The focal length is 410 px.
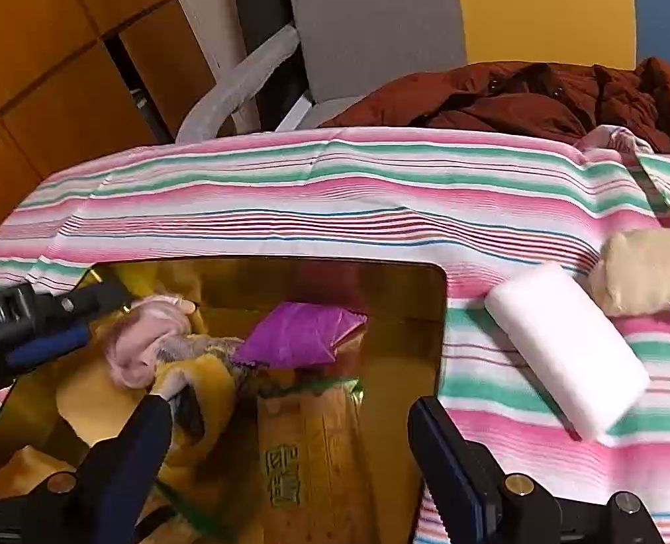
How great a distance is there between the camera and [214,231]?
0.349 metres

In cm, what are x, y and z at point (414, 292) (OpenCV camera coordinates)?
(4.3, 1.1, 21.7)

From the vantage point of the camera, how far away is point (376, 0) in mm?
715

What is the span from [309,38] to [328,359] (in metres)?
0.848

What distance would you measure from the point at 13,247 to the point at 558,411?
674mm

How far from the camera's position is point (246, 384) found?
0.217 meters

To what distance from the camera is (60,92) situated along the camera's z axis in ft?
2.431

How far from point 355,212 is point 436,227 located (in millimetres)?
68

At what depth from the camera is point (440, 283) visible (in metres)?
0.198

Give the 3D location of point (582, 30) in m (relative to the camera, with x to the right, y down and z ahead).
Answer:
(0.498, -0.472, 0.586)

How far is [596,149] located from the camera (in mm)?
320

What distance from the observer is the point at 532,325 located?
7.36 inches

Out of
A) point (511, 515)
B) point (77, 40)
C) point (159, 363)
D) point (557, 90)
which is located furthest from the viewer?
point (77, 40)

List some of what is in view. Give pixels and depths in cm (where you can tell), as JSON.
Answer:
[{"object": "brown jacket", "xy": [589, 100]}, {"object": "purple packet", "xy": [298, 335], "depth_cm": 21.2}, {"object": "white block", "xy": [566, 359], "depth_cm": 17.3}, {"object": "striped tablecloth", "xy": [357, 200], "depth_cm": 32.0}, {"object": "gold bin", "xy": [430, 292], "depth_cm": 21.2}]

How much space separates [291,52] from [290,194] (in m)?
0.617

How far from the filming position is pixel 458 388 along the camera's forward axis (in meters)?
0.203

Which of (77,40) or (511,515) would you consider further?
(77,40)
